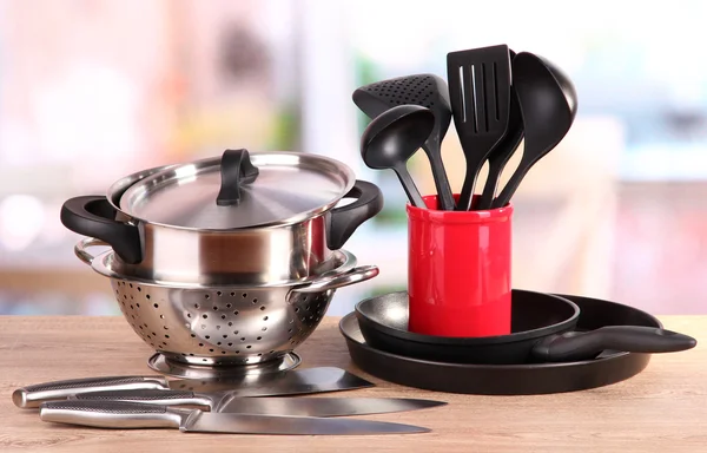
* **length estimate for the kitchen knife at x=209, y=421 (m):** 0.33
* **the stainless steel pot at x=229, y=218 length estimate (m):** 0.28
* **the pot lid len (m):** 0.22
* **the stainless steel pot at x=229, y=218 / the black frying pan at x=526, y=336 distance (m):** 0.29
